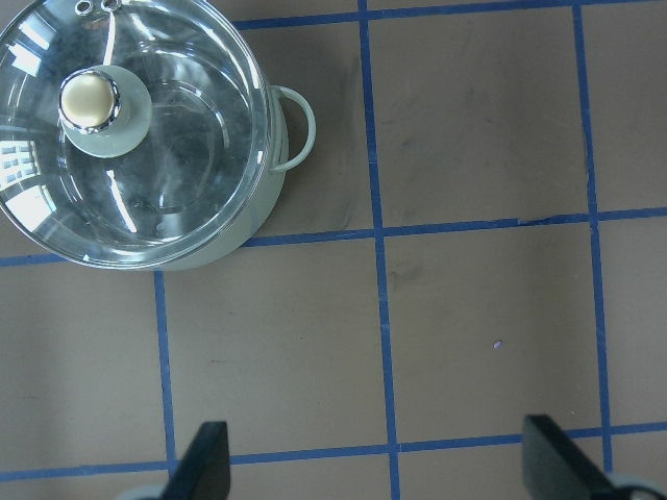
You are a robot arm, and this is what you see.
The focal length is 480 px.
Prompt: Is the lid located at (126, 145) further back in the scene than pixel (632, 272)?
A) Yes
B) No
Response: B)

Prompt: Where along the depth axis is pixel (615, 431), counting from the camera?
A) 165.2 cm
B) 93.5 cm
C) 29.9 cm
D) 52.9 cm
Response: D)

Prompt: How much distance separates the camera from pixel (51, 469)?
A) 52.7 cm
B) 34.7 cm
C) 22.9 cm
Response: A)

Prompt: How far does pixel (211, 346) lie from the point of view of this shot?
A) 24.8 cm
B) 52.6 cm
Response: B)

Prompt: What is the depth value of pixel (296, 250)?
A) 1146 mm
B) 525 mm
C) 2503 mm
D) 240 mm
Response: B)

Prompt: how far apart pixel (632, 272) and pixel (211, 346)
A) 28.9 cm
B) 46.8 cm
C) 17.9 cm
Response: B)

